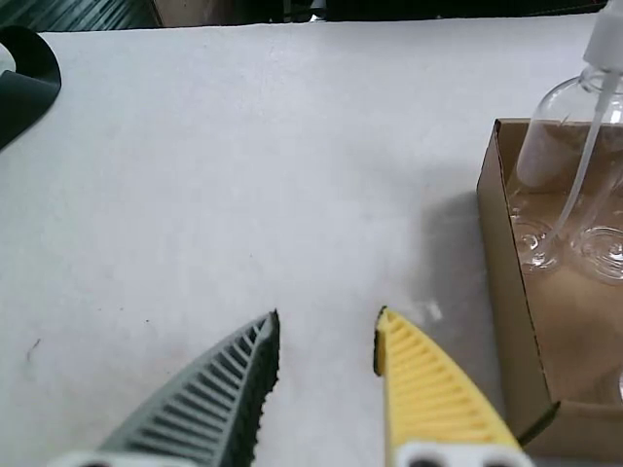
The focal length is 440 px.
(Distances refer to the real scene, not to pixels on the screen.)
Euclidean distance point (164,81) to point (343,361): 0.295 m
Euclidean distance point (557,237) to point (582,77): 0.096 m
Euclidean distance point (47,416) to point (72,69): 0.330 m
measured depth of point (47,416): 0.202 m
